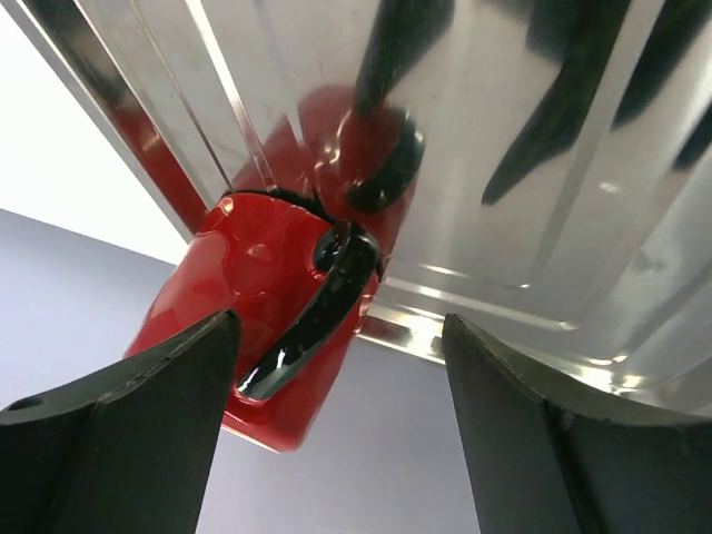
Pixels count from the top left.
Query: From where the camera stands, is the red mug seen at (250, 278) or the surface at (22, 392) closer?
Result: The red mug seen at (250, 278).
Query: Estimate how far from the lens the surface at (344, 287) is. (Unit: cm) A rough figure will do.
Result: Approx. 15 cm.
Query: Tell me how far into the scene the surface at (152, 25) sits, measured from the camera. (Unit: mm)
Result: Approx. 129 mm.
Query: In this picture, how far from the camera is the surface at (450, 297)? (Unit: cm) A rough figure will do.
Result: Approx. 20 cm.
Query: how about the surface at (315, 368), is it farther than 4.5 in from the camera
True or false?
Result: True.
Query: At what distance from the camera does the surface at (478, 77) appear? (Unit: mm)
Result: Approx. 104 mm.
